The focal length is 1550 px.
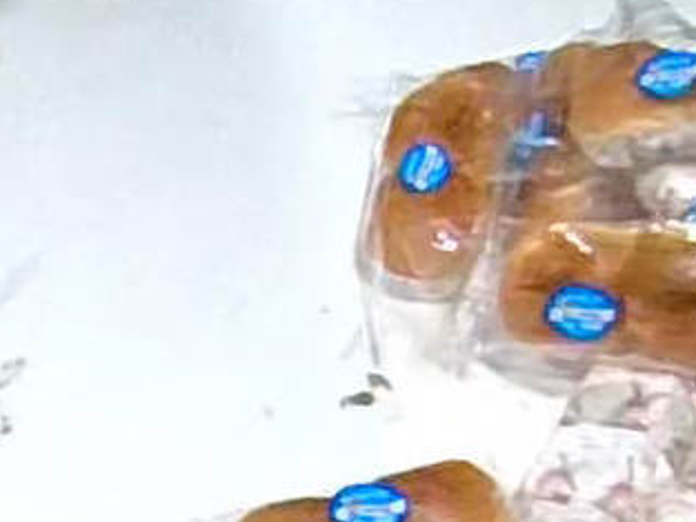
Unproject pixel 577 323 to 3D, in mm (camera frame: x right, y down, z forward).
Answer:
(123, 33, 831)

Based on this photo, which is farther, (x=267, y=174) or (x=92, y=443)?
(x=267, y=174)

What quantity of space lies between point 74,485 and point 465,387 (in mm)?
226

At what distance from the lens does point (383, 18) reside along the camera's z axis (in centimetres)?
118.0

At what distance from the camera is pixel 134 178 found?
3.310ft

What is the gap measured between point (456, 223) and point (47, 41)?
0.364 meters

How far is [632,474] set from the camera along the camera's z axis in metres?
0.768

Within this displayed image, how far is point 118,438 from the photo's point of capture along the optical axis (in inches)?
32.88

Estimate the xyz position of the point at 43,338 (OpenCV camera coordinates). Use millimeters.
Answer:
(-174, 45, 886)

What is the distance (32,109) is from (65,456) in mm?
312

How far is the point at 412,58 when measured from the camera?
113.5 centimetres

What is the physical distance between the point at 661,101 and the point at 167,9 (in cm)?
43.7

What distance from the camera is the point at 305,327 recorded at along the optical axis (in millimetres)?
907

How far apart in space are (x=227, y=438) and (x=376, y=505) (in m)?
0.123

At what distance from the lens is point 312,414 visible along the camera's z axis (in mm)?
859

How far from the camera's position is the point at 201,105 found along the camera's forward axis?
108.0 centimetres

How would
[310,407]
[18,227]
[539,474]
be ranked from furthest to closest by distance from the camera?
[18,227] → [310,407] → [539,474]

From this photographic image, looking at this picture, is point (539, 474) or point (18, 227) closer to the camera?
point (539, 474)

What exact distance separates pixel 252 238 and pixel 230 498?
0.206m

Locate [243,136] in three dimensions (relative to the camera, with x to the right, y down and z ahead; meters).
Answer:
(-0.070, -0.084, 1.051)

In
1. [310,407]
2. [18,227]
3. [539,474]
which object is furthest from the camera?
[18,227]

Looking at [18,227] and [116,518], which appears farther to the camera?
[18,227]

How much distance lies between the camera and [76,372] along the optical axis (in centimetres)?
86.6
